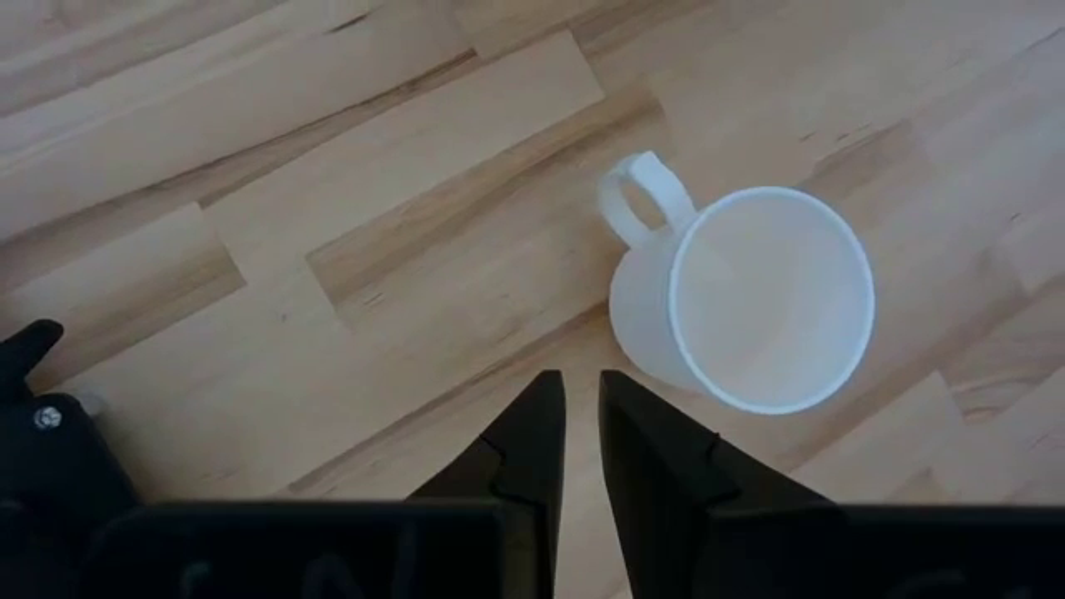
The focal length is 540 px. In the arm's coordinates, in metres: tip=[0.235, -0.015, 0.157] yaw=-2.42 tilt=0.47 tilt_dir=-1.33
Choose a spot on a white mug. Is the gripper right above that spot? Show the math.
White mug: at (751, 300)
Spot straight below the gripper: (483, 363)
Offset right in the image ~ 0.127 m
Offset up in the image ~ 0.031 m
Image right, in the arm's axes = (cos(yaw), sin(yaw)) = (cos(-2.42), sin(-2.42)) = (-0.751, -0.661)
Image up, in the arm's axes = (-sin(yaw), cos(yaw)) = (0.661, -0.751)
Move = offset right * image right + offset up * image up = 0.127 * (-0.751, -0.661) + 0.031 * (0.661, -0.751) = (-0.075, -0.107) m
Goal = tip + move = (0.235, -0.015) + (-0.075, -0.107) = (0.160, -0.122) m
Length of the move = sqrt((-0.075)**2 + (-0.107)**2) = 0.131 m
Lined up (within 0.02 m)? 0.131 >= 0.02, so no
